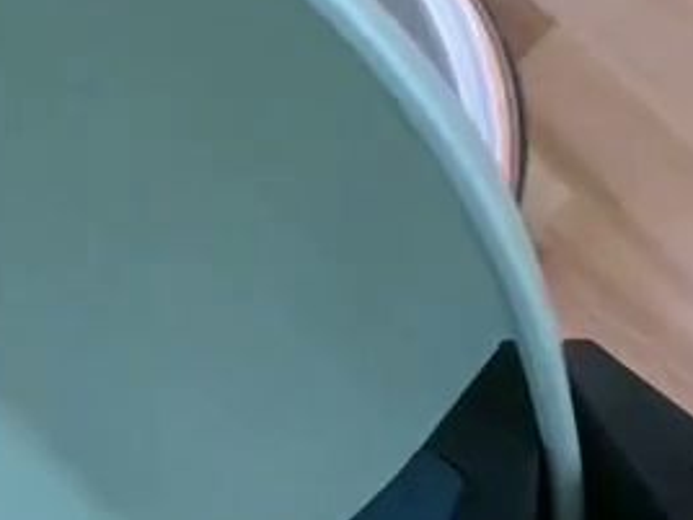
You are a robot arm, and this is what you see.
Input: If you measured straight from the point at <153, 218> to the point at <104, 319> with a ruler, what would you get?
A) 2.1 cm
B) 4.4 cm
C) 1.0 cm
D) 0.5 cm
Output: A)
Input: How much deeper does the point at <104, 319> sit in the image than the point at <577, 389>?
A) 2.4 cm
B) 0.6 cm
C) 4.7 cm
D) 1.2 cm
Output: C)
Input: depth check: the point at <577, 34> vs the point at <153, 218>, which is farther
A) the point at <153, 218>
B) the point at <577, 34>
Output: B)
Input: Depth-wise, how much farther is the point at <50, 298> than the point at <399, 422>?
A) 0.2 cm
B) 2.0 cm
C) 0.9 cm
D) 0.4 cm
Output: B)
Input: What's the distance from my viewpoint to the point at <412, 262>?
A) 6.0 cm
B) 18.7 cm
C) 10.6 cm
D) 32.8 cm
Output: C)
